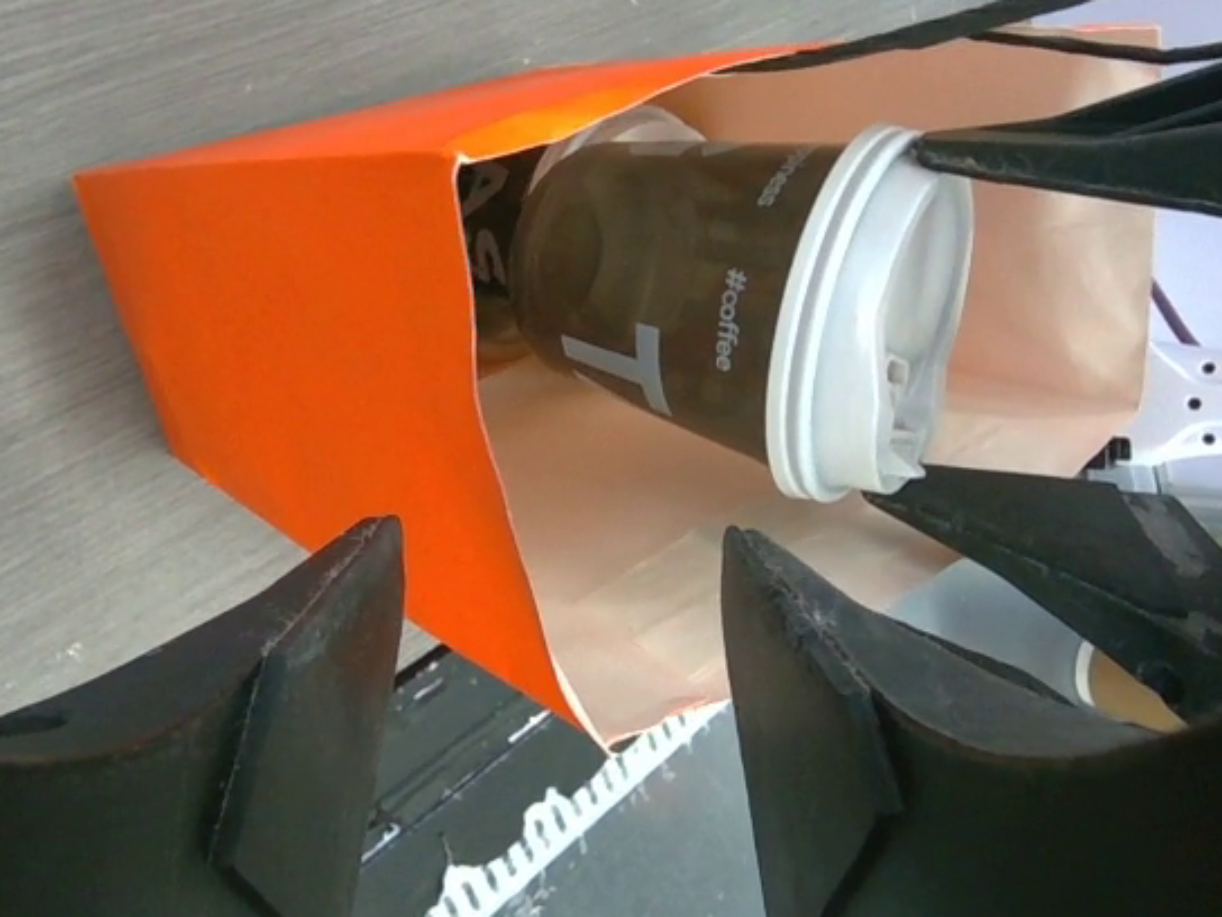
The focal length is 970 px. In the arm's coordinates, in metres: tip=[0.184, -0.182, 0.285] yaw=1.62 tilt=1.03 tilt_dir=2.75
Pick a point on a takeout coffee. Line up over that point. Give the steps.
Takeout coffee: at (679, 288)
Spot straight below the gripper: (152, 474)
Error right in the picture ≈ 0.061 m
Error up in the picture ≈ 0.048 m
Picture right, in the arm's axes = (cos(yaw), sin(yaw)) = (cos(1.62), sin(1.62)) = (-0.049, 0.999)
Picture up, in the arm's axes = (-sin(yaw), cos(yaw)) = (-0.999, -0.049)
Move = error right × picture right + error up × picture up = 0.061 × (-0.049, 0.999) + 0.048 × (-0.999, -0.049) = (-0.051, 0.059) m
Goal = tip + move = (0.184, -0.182) + (-0.051, 0.059) = (0.133, -0.123) m
Distance to move = √((-0.051)² + 0.059²) = 0.078 m
Lined up before moving (within 0.02 m)? 0.078 ≥ 0.02, so no
